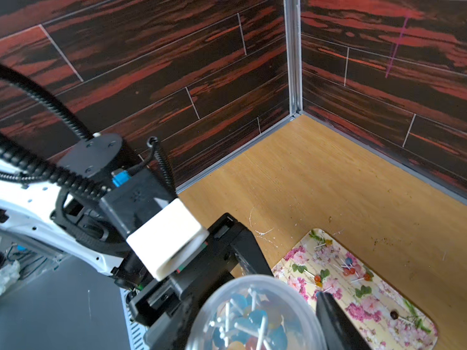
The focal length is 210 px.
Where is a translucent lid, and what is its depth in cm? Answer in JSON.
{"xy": [238, 319], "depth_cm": 8.6}
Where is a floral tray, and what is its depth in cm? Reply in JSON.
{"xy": [318, 267], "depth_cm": 50.1}
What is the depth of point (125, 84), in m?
0.561
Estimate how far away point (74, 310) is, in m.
0.561
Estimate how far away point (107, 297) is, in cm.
56.7
